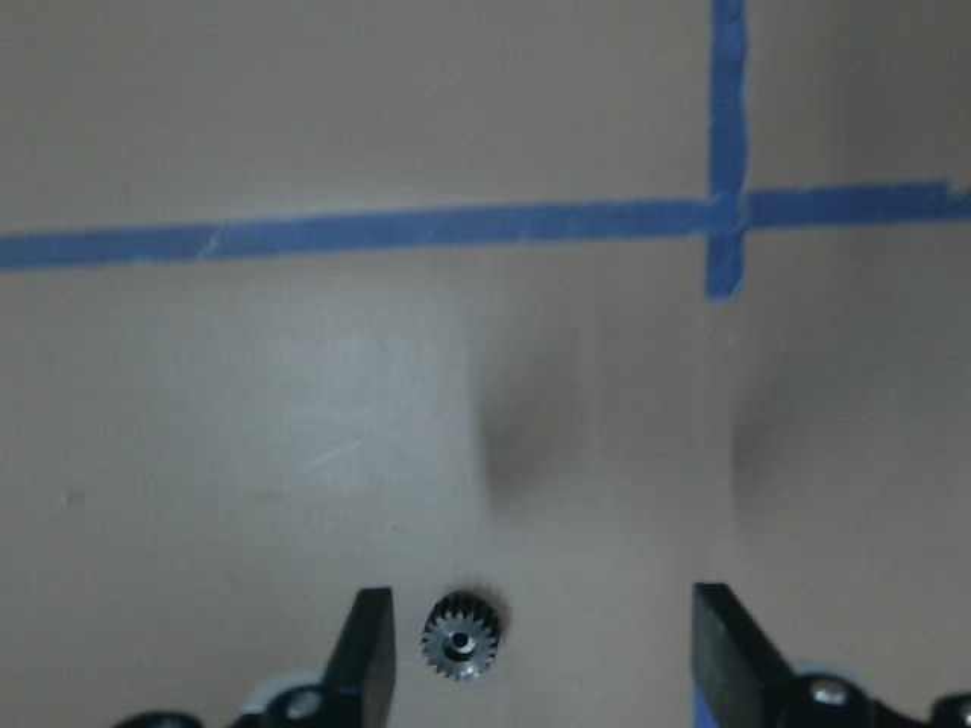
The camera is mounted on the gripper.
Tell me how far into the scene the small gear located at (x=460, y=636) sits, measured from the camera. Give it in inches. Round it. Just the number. 8
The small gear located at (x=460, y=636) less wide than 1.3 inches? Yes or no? yes
